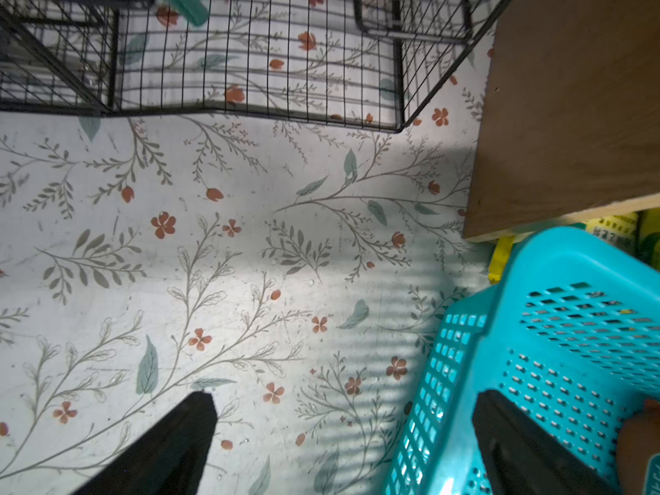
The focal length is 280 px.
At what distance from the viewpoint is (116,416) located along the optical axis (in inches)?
7.34

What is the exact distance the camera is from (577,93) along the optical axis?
0.149 meters

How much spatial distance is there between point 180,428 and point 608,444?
32.5 cm

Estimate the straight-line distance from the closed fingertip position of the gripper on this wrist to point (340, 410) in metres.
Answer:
0.126

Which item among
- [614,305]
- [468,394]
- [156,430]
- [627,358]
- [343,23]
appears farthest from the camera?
[343,23]

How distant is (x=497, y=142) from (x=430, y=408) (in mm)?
191

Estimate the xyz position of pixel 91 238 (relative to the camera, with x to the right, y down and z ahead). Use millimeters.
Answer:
(-162, -6, 195)

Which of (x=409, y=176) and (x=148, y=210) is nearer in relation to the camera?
(x=148, y=210)

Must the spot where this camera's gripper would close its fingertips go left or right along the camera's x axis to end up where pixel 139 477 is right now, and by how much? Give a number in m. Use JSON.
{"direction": "left", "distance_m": 0.046}

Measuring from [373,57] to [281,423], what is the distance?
11.04 inches

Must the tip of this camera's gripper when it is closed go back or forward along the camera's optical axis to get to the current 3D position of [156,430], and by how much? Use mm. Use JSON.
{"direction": "back", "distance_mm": 20}

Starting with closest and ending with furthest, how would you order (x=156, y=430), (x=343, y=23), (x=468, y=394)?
(x=156, y=430) < (x=468, y=394) < (x=343, y=23)

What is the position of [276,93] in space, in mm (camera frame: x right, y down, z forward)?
(-42, -114, 221)

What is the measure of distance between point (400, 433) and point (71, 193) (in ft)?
0.933

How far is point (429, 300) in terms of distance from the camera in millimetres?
221

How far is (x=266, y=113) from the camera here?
0.203 m

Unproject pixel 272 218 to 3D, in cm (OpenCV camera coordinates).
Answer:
(-4.3, -2.1, 21.3)

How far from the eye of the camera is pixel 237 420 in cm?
19.5

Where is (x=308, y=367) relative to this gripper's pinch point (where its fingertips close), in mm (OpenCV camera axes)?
(-19, 32, 109)

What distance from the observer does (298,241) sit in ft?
0.699

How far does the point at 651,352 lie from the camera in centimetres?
16.6

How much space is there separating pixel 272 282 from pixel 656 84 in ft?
0.733

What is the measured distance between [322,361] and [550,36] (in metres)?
0.263

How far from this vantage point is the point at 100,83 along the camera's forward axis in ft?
0.640

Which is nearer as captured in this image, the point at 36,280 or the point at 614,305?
the point at 614,305

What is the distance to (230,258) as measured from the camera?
205mm

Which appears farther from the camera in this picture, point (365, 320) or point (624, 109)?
point (365, 320)
